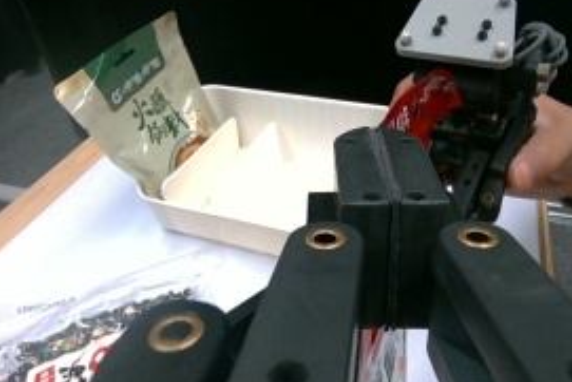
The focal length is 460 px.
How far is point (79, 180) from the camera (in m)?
0.53
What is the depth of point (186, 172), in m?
0.44
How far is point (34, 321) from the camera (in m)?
0.37
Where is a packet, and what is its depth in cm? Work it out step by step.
Position in the image: (134, 98)
Edge pixels: (110, 49), (188, 157)
Apparent size = √((188 - 110)² + (157 - 49)²) = 133 px
Real size ≈ 12.2 cm
Distance from the camera = focal length · real size / apparent size = 460 · 12.2 / 133 = 42.2 cm
